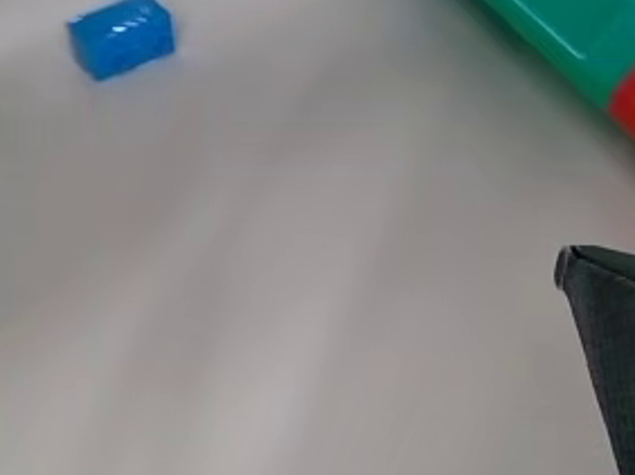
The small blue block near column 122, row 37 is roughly 0.9 inches across.
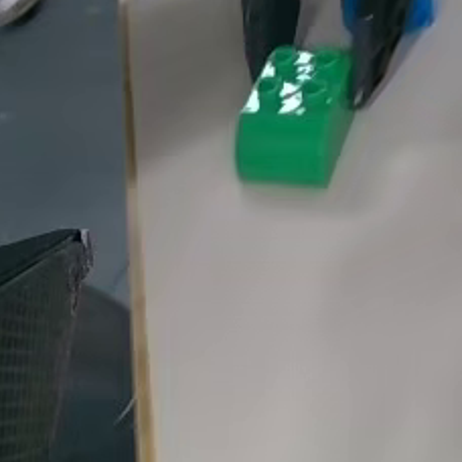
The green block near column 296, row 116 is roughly 1.5 inches across.
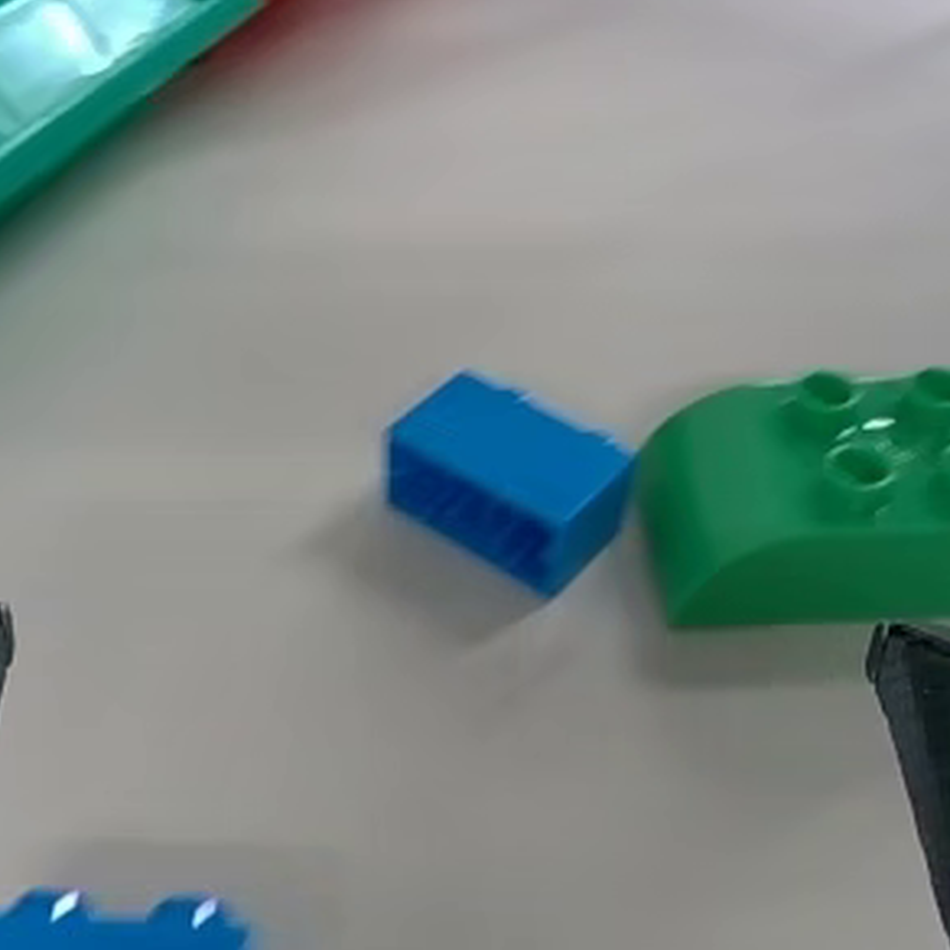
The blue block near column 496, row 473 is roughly 0.9 inches across.
